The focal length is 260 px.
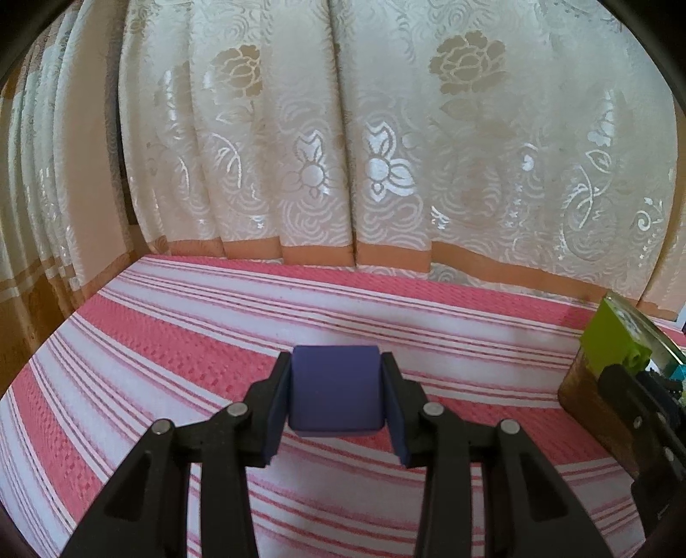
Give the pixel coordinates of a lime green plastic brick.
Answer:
[611,339]

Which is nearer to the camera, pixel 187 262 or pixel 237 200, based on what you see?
pixel 237 200

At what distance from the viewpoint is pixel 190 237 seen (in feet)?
1.18

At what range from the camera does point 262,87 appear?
213 millimetres

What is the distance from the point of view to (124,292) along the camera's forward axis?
0.973ft

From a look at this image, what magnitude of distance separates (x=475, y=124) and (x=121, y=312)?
0.47 metres

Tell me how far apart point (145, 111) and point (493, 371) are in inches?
21.01

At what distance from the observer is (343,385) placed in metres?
0.10

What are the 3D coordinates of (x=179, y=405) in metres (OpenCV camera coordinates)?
(-0.120, 0.087, 0.163)

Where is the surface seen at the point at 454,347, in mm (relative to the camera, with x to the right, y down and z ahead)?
(107, 49, 215)

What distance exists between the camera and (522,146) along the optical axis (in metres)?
0.18

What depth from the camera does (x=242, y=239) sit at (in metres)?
0.34

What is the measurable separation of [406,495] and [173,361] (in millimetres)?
215

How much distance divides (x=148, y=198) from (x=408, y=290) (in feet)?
1.40

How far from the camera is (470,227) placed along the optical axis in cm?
27.5

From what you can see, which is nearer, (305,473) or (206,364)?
(305,473)

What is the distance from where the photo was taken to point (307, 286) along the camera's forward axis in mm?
302

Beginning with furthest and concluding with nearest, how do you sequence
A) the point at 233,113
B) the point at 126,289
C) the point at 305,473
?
the point at 126,289 → the point at 233,113 → the point at 305,473
